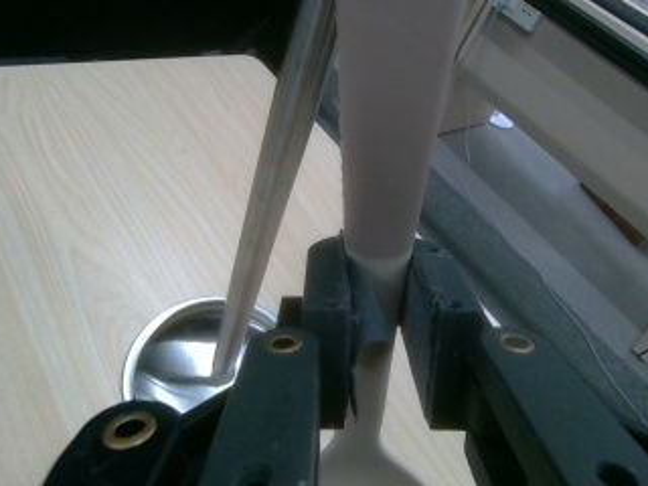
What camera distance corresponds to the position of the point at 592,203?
208.7 centimetres

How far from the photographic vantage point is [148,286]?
0.40 m

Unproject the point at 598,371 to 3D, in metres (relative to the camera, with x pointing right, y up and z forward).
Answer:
(0.892, -0.418, 1.407)

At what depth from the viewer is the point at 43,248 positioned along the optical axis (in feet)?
1.28

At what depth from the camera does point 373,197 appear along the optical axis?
81 mm

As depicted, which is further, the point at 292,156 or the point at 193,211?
the point at 193,211

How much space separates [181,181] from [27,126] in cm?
17.0

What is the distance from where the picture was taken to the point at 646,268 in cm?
188.1

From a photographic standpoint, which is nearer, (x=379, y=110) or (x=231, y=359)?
(x=379, y=110)

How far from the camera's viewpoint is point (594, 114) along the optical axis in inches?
54.85

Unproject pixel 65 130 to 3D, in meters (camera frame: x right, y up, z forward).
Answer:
(-0.283, 0.123, 0.485)

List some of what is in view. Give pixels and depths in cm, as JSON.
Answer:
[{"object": "pole", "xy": [278, 160], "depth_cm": 18.8}, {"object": "handle", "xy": [393, 130], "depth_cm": 7.0}]

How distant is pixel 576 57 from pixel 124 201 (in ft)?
4.83

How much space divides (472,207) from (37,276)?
1.64m

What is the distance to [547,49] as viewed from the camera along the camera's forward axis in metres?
1.43

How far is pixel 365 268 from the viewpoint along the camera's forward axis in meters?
0.09

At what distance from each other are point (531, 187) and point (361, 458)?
84.02 inches

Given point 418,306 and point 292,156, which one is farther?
point 292,156
